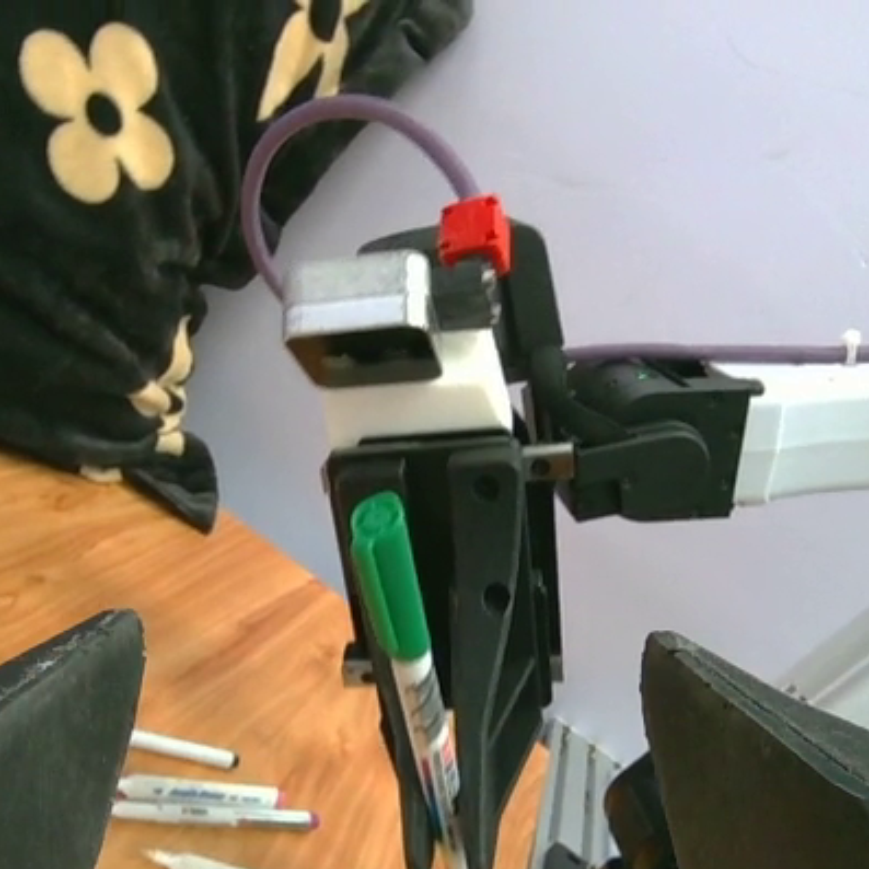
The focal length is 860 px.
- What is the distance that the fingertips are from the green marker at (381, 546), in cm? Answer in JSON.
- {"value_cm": 3.8}
